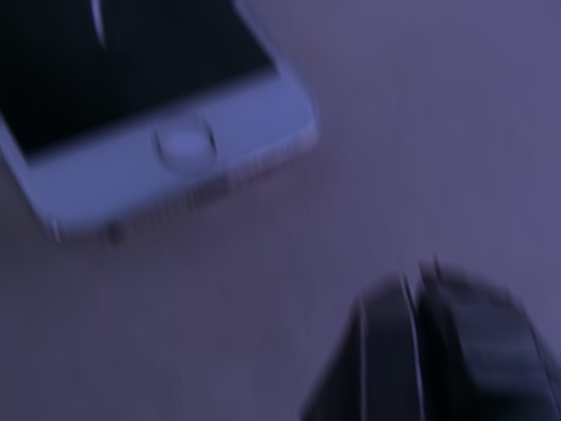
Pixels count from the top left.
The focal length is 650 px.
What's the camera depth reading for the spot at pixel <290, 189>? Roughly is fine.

roughly 14 cm

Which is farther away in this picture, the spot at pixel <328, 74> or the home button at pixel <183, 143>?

the spot at pixel <328, 74>

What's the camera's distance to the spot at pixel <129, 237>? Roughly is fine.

roughly 13 cm

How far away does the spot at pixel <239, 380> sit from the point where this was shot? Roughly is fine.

roughly 12 cm

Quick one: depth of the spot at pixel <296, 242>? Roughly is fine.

roughly 14 cm

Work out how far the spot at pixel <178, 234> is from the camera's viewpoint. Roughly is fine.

roughly 13 cm

